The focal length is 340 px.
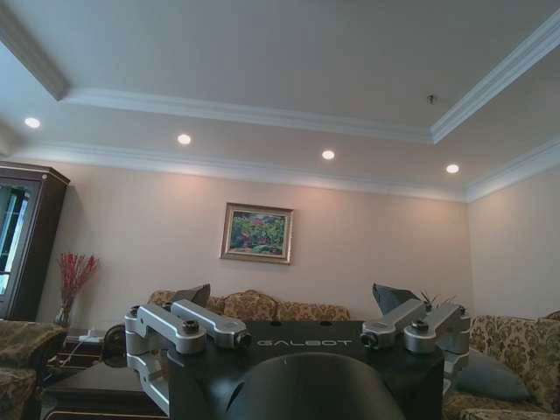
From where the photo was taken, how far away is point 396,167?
153.77 inches

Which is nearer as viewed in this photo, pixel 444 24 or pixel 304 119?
pixel 444 24

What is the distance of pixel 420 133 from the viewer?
3288 mm

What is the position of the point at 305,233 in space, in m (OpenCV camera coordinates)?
(0.351, 0.239, 3.993)

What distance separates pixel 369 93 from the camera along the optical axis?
279.7cm

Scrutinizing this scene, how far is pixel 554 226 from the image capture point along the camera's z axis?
3.049 meters

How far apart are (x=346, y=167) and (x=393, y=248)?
3.635 feet

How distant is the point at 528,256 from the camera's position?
3.289 metres

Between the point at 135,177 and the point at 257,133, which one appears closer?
the point at 257,133

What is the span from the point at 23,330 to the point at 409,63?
123.79 inches

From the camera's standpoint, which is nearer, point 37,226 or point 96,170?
point 37,226

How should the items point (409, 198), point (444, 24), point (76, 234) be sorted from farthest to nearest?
point (409, 198) → point (76, 234) → point (444, 24)

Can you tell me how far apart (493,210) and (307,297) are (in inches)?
91.58

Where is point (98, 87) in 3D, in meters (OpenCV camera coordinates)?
(-1.567, -1.113, 3.002)

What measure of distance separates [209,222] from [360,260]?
1.789 meters

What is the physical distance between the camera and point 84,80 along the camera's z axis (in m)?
2.913

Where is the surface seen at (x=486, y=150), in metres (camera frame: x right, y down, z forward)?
(2.083, -0.621, 3.357)

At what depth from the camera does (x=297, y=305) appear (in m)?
3.514

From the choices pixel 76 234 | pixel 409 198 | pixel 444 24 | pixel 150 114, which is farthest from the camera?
pixel 409 198

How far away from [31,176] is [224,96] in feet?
7.033

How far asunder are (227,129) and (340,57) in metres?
1.336

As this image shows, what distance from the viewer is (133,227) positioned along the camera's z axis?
150.04 inches

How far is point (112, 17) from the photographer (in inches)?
86.42
